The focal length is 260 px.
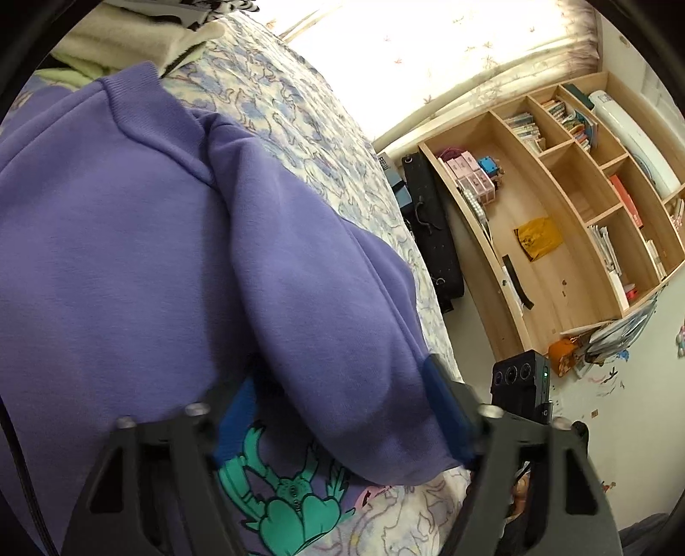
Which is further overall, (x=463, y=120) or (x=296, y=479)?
(x=463, y=120)

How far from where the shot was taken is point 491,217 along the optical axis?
3.958 feet

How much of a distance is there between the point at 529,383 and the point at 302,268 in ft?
0.856

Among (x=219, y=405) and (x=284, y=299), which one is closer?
(x=219, y=405)

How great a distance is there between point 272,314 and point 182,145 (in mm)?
128

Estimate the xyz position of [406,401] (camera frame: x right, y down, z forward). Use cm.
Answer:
(2.9, 5.0, 10.8)

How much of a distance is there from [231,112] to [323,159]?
22.3 centimetres

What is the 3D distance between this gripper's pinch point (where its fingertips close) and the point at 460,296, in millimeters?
1203

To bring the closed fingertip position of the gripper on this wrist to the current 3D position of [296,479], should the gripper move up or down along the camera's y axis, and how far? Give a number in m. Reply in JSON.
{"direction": "down", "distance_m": 0.064}

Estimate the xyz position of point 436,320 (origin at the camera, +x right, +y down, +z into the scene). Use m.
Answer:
(0.255, 0.083, 0.673)

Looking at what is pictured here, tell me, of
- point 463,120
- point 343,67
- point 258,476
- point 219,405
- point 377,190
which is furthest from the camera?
point 463,120

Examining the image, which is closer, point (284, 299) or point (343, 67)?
point (284, 299)

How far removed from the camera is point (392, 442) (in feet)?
0.359

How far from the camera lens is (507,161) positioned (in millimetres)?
1159

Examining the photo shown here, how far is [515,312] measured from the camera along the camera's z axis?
2.826 ft

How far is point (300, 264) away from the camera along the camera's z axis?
11.9 centimetres

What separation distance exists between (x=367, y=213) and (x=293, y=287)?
0.462 m

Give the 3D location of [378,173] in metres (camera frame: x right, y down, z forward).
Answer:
(0.118, -0.365, 0.767)

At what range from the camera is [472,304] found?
121.9cm

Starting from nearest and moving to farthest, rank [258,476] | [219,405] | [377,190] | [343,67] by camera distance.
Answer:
[219,405]
[258,476]
[377,190]
[343,67]

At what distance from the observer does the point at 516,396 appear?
0.228m

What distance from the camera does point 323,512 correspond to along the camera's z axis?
11.1 centimetres

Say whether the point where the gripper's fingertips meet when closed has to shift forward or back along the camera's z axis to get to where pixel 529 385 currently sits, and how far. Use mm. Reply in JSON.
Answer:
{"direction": "forward", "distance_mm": 82}

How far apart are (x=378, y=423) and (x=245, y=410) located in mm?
59

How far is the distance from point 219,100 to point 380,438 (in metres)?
0.368

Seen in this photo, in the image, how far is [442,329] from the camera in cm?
68.6

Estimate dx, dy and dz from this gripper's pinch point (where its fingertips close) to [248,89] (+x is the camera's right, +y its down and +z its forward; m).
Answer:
(-0.143, -0.345, 0.171)
